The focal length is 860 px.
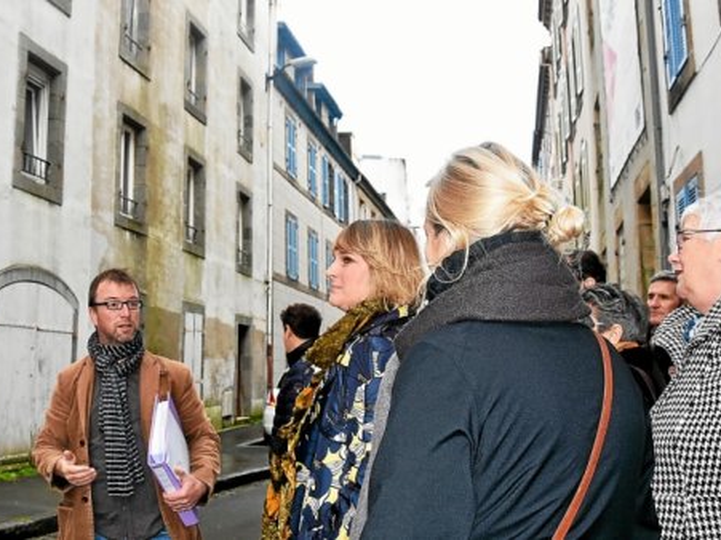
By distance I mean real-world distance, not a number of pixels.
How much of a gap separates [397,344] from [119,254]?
12.6 meters

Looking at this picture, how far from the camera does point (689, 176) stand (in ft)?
28.7

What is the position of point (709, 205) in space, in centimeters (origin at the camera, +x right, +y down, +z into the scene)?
(99, -18, 249)

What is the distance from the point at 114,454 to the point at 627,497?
7.71ft

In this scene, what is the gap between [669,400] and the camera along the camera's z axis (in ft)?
7.45

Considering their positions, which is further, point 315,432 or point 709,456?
point 315,432

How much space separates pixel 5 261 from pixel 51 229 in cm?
118

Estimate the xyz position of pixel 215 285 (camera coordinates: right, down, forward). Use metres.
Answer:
(-3.05, 0.32, 17.89)

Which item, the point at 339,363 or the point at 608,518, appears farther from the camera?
the point at 339,363

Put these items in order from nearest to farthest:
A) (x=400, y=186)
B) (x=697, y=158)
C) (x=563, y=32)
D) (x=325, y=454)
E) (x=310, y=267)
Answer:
1. (x=325, y=454)
2. (x=697, y=158)
3. (x=563, y=32)
4. (x=310, y=267)
5. (x=400, y=186)

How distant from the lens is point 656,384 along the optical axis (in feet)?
9.74

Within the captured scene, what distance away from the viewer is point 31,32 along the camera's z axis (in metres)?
11.5

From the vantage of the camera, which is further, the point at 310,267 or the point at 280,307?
the point at 310,267

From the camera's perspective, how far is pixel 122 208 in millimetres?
14207

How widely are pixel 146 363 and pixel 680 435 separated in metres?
2.29

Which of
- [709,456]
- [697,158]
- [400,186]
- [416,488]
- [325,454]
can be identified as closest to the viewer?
[416,488]

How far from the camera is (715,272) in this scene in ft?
7.86

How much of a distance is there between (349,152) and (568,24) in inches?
665

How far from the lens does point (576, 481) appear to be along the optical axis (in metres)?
1.50

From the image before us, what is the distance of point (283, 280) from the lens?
22.9 meters

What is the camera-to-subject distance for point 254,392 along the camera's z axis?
20.0 metres

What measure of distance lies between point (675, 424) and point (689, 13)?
7414 millimetres

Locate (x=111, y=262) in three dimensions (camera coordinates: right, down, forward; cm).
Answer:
(-392, -11, 1332)
